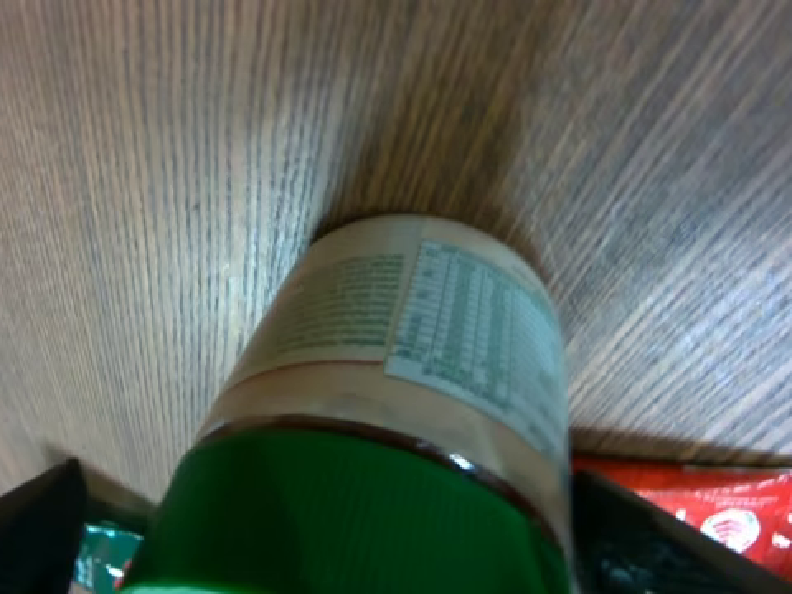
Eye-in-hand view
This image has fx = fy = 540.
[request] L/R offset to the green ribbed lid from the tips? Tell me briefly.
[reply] That's 0.2 centimeters to the left.
